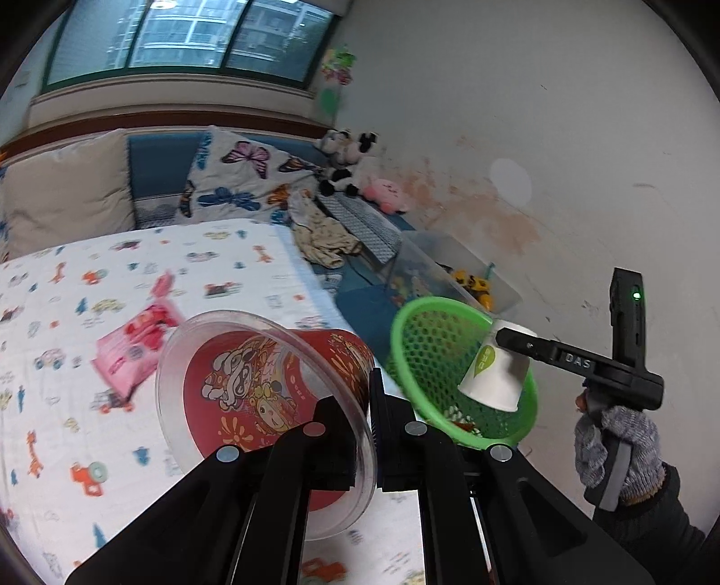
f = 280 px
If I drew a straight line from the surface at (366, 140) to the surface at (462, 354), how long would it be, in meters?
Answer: 1.073 meters
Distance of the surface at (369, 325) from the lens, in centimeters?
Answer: It's 88.9 centimeters away.
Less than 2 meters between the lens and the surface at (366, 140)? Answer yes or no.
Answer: yes
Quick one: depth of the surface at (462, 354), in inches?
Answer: 20.3 inches from the camera.
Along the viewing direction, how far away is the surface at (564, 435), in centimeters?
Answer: About 79.6 centimeters from the camera.
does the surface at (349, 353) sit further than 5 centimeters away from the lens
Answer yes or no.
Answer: yes
